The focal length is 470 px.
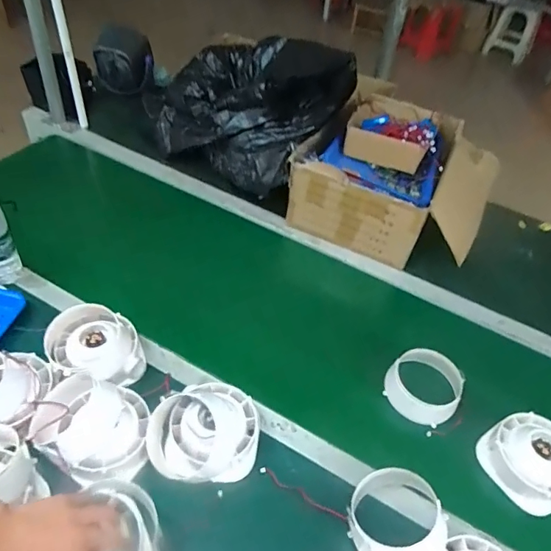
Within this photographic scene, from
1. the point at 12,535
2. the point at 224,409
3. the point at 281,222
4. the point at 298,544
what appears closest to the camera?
the point at 12,535

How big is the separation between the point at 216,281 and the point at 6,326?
1.639 feet

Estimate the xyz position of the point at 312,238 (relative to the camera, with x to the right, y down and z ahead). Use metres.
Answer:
(0.084, -0.084, 1.065)

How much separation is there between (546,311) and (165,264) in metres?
0.901

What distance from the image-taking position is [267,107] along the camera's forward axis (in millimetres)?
1029

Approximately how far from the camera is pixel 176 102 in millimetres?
1191

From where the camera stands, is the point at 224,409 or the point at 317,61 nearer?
the point at 224,409

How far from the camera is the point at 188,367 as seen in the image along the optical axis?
84.5 centimetres

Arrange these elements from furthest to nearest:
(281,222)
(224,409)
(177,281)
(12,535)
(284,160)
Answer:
(177,281) → (281,222) → (284,160) → (224,409) → (12,535)

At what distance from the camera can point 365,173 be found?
1.074 metres

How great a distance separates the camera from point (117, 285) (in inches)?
49.54

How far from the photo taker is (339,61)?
1108 millimetres

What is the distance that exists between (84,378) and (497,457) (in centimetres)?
64.8

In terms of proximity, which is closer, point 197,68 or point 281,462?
point 281,462

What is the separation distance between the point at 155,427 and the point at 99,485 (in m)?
0.108

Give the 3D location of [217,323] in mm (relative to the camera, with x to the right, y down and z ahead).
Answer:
(-148, 122, 1212)

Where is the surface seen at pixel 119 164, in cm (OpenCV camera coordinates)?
(-40.7, -29.0, 123.7)

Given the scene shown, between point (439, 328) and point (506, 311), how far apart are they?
0.156 m

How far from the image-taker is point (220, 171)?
1.088m

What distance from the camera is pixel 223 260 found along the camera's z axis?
1189 mm

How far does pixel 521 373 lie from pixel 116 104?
1.313m

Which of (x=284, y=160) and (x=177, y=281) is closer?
(x=284, y=160)

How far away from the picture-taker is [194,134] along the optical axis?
1.104 m
